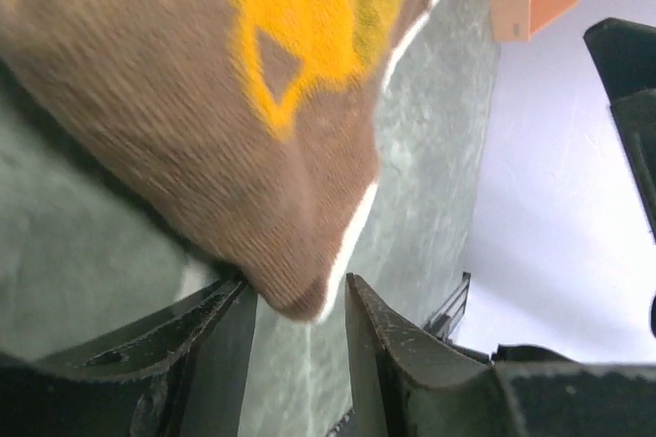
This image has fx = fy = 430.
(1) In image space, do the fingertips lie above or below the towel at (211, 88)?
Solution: below
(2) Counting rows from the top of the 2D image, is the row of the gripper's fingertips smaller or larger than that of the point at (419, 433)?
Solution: smaller
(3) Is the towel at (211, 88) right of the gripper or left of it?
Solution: left
